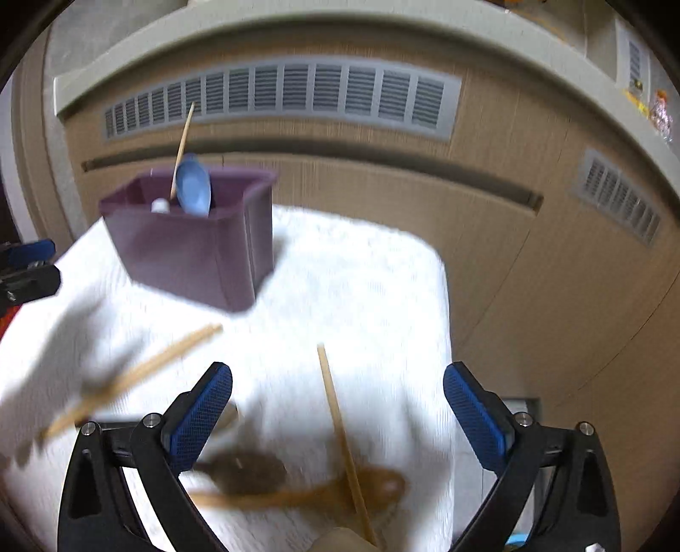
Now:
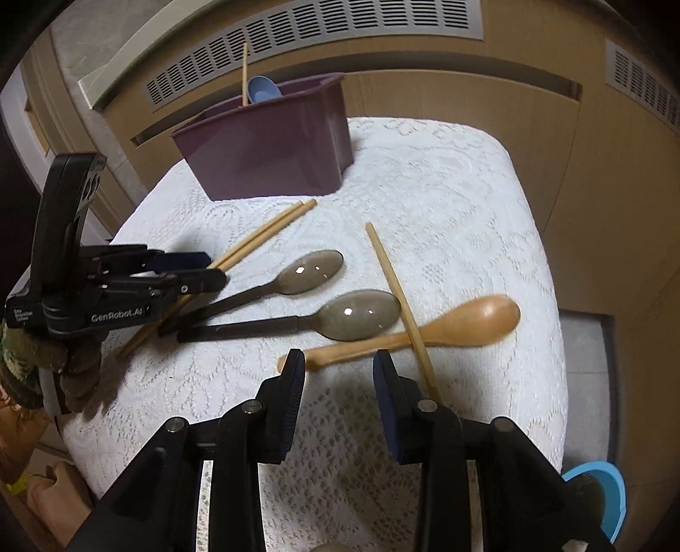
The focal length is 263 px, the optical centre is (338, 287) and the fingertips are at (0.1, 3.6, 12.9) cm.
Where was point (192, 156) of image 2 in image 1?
[115, 235]
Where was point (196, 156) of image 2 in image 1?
[119, 239]
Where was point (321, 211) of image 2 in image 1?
[226, 338]
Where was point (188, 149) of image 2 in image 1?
[113, 230]
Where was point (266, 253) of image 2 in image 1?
[170, 376]
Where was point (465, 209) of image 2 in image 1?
[376, 356]
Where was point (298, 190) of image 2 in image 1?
[211, 299]
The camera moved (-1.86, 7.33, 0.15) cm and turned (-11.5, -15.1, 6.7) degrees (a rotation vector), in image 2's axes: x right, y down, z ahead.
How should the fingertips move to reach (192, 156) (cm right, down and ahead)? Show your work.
Same point in image 1: (115, 235)
Lens distortion: too large to triangulate
Estimated depth ≈ 23.0 cm
Right of the camera ≈ -16.1 cm
Down from the camera ≈ -14.5 cm
From the fingertips = (right, down, depth) − fingertips = (-16.1, -14.5, 23.0) − (0.1, 3.6, 12.9) = (-16.2, -18.1, 10.1) cm
Between the fingers? no
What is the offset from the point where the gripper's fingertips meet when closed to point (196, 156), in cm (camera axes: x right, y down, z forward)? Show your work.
Same point in image 1: (119, 239)
Lens distortion: too large to triangulate
Estimated depth ≈ 22.9 cm
Right of the camera ≈ -15.6 cm
Down from the camera ≈ -14.4 cm
From the fingertips = (right, down, depth) − fingertips = (-15.6, -14.4, 22.9) − (0.1, 3.6, 12.9) = (-15.7, -18.0, 10.0) cm
Between the fingers? no
